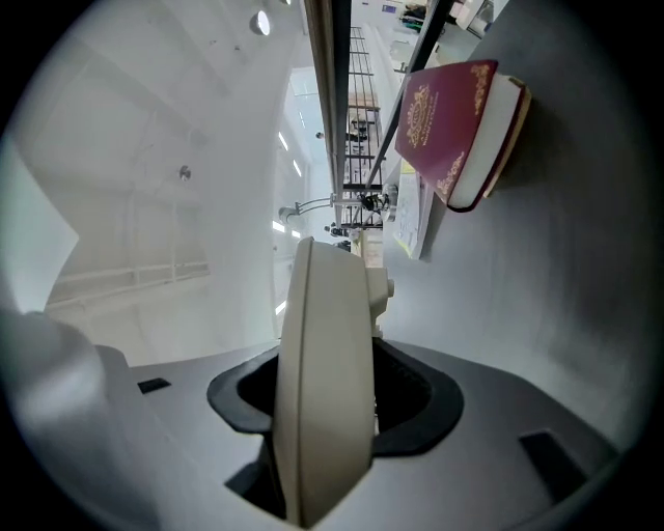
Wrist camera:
(1) Depth reading at pixel (203, 199) in feet? A rough figure will do. Just the number.
Solution: 8
(2) what is distance of pixel (256, 226) to the camera
I need it in feet. A rough figure will do. Just the number.
Solution: 9
(3) Say which is nearer to the lens: pixel (443, 200) or pixel (216, 318).
Solution: pixel (443, 200)
(4) Based on this photo, what's the distance between pixel (203, 199) and pixel (215, 301) in feet? A rough figure will do. Just the number.
Solution: 7
(5) Estimate the camera's range to pixel (189, 234). I need it in feet. A rough figure will do. Just the number.
Solution: 7
(6) Where along the depth axis is pixel (215, 301), counting from the camera in feet? A rough figure will do. Just the number.
Solution: 9
(7) i need the depth for pixel (204, 196)
I need it in feet. A rough figure will do. Just the number.
Solution: 8
